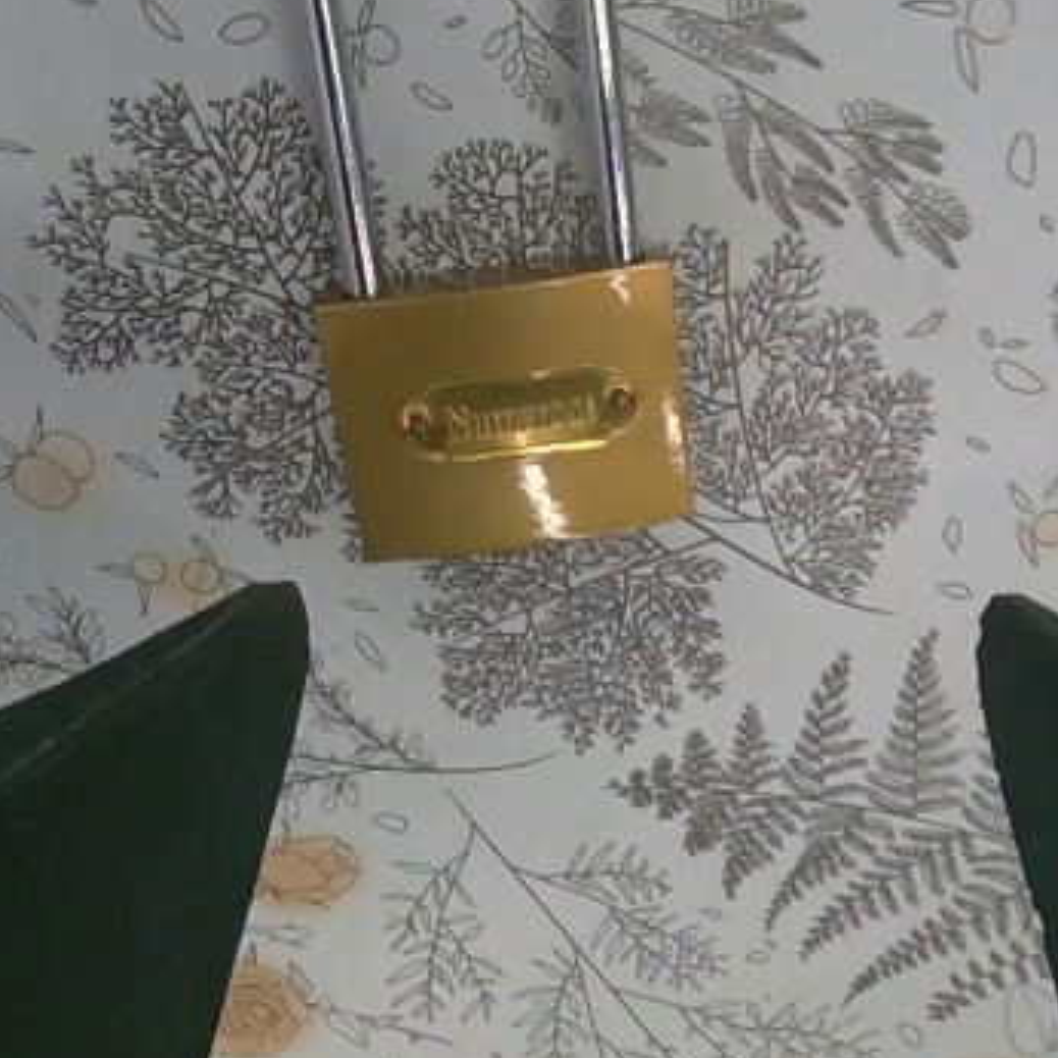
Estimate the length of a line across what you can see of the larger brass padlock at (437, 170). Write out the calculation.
Actual size: about 4.6 cm
Opposite edges: (334, 186), (624, 144)
Size in the image = sqrt((624 - 334)^2 + (186 - 144)^2) = 293 px
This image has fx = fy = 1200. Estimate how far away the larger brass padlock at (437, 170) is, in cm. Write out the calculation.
Depth = focal length * actual size / size in the image = 1200 * 4.6 / 293 = 18.8 cm
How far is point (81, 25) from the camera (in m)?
0.18
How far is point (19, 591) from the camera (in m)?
0.21
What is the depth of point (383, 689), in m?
0.23
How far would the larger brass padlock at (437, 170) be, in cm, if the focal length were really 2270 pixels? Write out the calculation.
Depth = focal length * actual size / size in the image = 2270 * 4.6 / 293 = 35.6 cm
